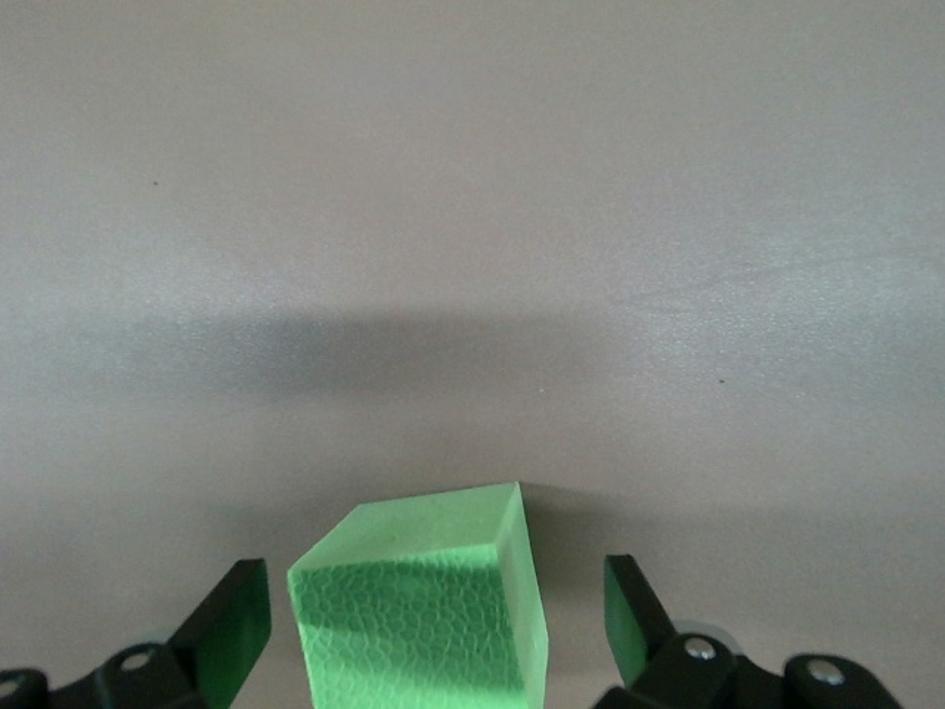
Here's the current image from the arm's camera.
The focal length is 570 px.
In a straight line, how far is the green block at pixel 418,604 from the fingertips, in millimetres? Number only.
17
